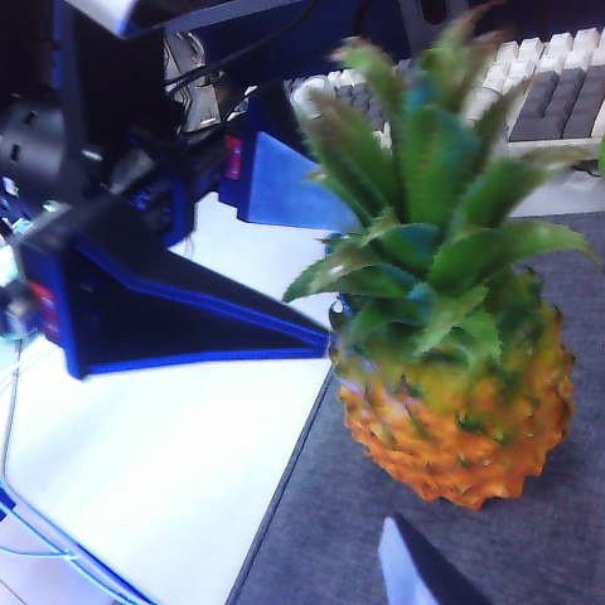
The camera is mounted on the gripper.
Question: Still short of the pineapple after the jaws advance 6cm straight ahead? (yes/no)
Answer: yes

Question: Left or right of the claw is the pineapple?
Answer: right

